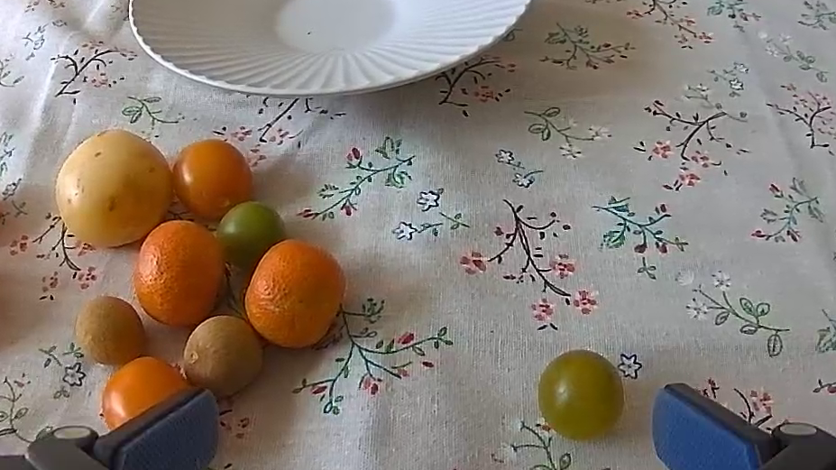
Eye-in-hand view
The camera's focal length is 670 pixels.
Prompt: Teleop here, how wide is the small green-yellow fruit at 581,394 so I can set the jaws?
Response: 0.028 meters

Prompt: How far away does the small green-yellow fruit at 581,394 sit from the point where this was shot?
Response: 0.205 meters

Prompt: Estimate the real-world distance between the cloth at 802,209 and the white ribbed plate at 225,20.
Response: 0.306 meters

